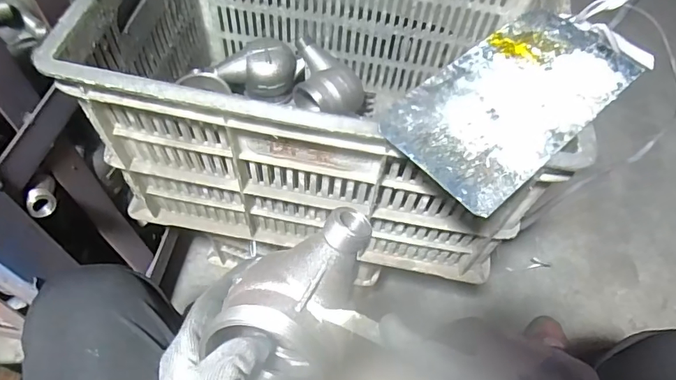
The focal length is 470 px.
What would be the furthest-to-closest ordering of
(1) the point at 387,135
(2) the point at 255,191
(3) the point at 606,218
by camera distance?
(3) the point at 606,218 → (2) the point at 255,191 → (1) the point at 387,135

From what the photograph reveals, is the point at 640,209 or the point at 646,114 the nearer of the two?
the point at 640,209

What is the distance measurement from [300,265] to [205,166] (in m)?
0.252

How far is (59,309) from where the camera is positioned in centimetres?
37.1

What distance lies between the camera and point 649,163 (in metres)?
0.994

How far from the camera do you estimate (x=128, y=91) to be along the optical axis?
1.249 feet

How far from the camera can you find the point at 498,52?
0.425m

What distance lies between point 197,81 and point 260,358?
41.0 centimetres

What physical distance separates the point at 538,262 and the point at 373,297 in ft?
1.038

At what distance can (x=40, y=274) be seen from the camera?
452 millimetres

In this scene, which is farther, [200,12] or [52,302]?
[200,12]

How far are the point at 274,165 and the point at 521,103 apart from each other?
0.759 feet

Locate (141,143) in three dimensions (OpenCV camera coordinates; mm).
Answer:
(-196, -46, 470)

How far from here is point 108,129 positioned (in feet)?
1.470

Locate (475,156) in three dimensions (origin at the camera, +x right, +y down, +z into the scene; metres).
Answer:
(0.106, -0.026, 0.363)

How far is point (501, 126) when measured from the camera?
0.381 meters

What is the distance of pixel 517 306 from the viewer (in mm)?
848

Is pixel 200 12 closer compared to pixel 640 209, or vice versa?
pixel 200 12

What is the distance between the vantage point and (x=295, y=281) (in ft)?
0.902

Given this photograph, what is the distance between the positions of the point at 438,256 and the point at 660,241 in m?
0.623

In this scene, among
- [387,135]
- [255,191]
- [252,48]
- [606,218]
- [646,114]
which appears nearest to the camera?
[387,135]

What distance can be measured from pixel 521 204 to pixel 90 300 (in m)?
0.381

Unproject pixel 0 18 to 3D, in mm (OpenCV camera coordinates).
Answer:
(-340, -173, 474)
